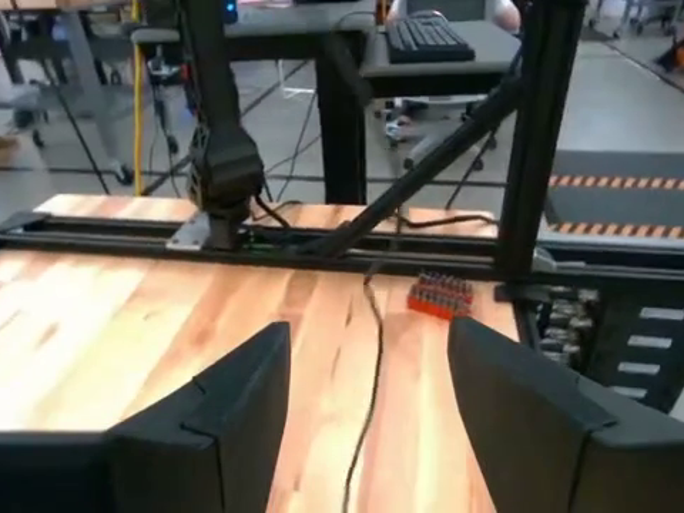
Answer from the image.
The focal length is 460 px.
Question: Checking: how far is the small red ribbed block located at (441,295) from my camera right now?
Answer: around 0.5 m

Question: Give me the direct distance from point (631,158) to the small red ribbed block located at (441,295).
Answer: around 2.6 m

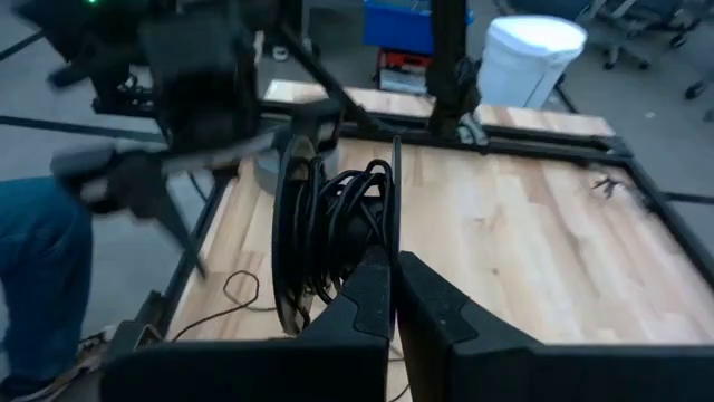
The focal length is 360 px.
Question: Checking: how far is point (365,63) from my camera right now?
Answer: around 2.5 m

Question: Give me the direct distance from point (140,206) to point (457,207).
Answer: around 0.5 m

